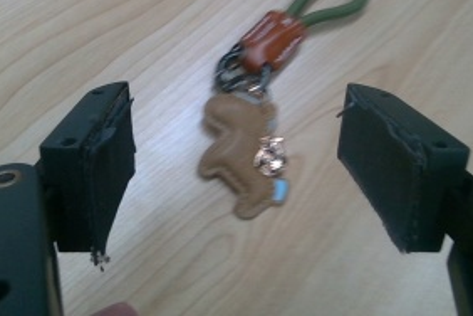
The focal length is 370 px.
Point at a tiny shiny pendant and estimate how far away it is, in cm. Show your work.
Pixel: (270, 158)
Opposite edges: (265, 175), (277, 138)
Span in pixels = √((277 - 265)² + (175 - 138)²) = 39 px
True span ≈ 1.8 cm
Depth = focal length × true span / span in pixels = 370 × 1.8 / 39 = 17.1 cm
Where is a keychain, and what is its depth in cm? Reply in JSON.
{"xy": [242, 160], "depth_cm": 16.5}
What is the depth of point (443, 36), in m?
0.224
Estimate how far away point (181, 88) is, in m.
0.185
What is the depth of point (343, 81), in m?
0.200
